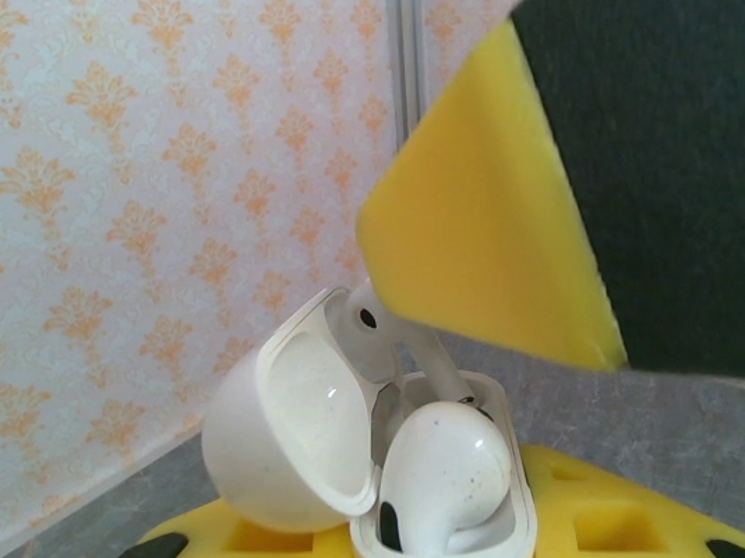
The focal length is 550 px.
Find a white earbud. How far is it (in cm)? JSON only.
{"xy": [448, 463], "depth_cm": 7.0}
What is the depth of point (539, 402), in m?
0.61
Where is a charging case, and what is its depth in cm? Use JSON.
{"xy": [286, 433], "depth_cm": 6.4}
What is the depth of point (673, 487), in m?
0.49
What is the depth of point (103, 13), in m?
0.47
